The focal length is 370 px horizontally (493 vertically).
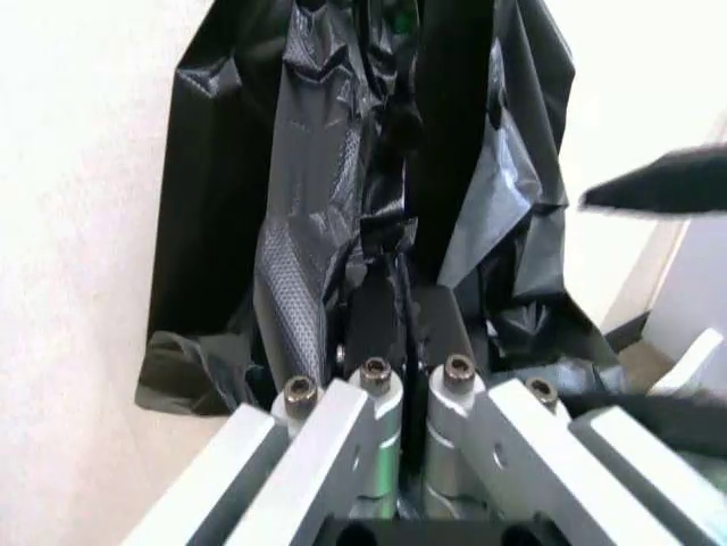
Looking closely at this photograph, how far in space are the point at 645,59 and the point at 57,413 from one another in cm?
66.6

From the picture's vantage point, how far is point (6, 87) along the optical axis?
0.209 m

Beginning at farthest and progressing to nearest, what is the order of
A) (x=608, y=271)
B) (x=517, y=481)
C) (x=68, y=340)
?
(x=608, y=271) → (x=68, y=340) → (x=517, y=481)

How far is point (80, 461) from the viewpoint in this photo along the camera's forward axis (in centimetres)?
32.8

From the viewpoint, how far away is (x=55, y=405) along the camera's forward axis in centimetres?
29.7

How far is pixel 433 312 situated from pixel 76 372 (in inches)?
12.43

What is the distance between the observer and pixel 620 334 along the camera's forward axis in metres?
0.753

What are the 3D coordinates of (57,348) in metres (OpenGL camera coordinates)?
(-0.237, -0.042, -0.279)

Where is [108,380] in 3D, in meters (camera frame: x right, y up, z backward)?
(-0.218, -0.066, -0.309)

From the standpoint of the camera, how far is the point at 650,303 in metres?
0.745

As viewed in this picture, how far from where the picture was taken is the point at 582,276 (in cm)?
58.4

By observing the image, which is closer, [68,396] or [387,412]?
[387,412]

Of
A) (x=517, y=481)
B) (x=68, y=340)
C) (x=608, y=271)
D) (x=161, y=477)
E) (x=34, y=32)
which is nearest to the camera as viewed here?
(x=517, y=481)

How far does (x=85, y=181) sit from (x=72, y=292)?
6.8 cm

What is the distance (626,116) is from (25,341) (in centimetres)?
64.2

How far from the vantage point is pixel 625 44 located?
41.2cm

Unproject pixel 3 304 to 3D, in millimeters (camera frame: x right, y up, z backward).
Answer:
(-251, -15, -252)

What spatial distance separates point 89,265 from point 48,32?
11.6 cm

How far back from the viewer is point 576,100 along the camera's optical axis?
0.415m

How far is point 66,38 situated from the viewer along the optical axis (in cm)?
21.1

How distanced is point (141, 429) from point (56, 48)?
24.8cm

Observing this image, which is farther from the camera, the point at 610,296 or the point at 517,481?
the point at 610,296

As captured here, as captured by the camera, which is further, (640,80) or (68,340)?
(640,80)
